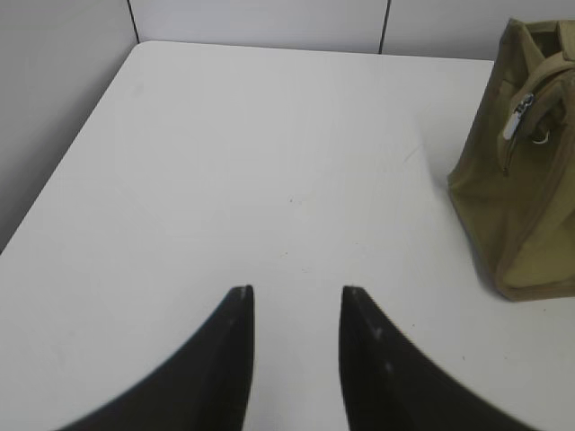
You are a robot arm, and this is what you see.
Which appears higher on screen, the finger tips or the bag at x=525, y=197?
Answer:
the bag at x=525, y=197
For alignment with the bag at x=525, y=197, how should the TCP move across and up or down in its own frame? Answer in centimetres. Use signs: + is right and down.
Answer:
(18.7, 5.3)
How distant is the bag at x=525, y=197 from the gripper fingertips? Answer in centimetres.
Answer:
30.6
